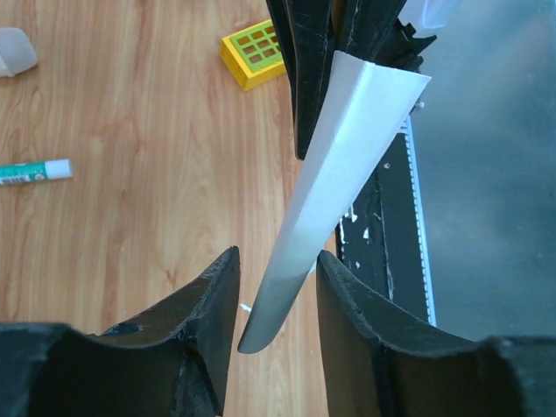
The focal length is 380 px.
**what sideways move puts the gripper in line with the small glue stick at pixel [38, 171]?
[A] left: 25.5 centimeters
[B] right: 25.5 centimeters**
[A] left: 25.5 centimeters

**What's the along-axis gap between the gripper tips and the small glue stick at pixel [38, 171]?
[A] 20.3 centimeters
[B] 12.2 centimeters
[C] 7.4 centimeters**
[A] 20.3 centimeters

